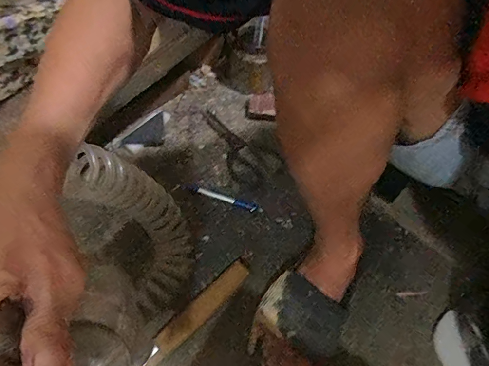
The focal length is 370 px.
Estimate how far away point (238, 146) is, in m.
0.709
